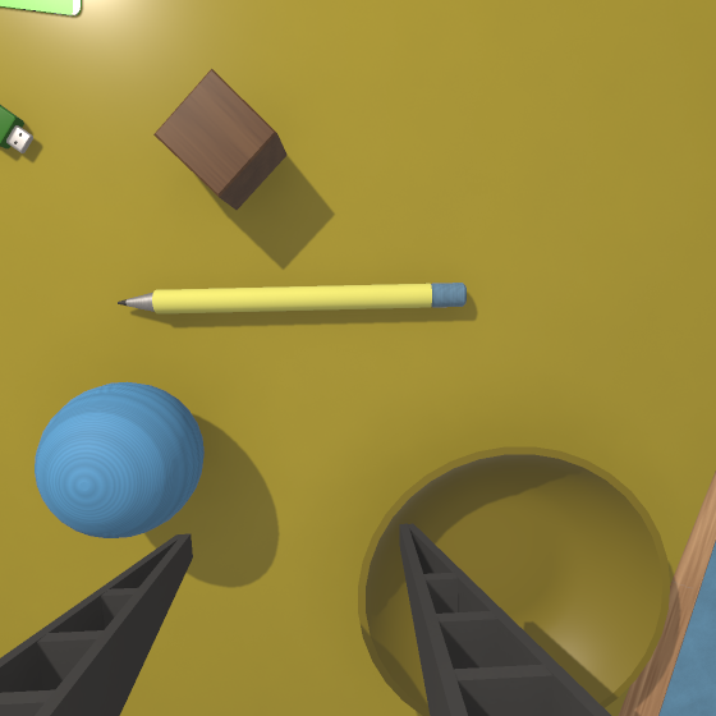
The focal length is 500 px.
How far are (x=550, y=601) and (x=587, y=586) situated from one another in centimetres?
1.8

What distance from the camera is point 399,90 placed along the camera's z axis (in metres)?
0.200

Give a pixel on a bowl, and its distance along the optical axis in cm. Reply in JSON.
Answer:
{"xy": [529, 563], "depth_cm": 22.0}

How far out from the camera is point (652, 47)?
0.199m

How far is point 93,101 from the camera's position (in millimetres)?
199

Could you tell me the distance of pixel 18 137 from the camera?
0.646ft

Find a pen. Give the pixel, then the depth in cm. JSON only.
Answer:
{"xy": [301, 298], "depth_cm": 20.0}

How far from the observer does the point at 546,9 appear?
197mm

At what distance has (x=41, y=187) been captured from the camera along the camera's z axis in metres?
0.203

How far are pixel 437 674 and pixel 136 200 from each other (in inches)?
7.83

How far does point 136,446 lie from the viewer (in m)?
0.165

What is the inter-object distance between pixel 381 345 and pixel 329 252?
0.045 metres

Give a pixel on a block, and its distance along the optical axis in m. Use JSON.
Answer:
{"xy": [223, 140], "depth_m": 0.174}

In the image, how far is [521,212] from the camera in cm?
20.6

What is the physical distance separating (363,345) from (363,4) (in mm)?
134

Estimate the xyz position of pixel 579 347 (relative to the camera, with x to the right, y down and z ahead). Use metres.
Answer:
(0.094, -0.005, 0.213)

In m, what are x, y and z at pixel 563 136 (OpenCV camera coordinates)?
(0.083, -0.090, 0.203)

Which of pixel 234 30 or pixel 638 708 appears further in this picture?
pixel 638 708

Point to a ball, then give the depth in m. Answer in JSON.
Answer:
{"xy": [119, 460], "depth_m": 0.162}

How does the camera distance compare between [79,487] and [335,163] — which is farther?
[335,163]

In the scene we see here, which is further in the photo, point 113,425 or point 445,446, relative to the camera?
point 445,446
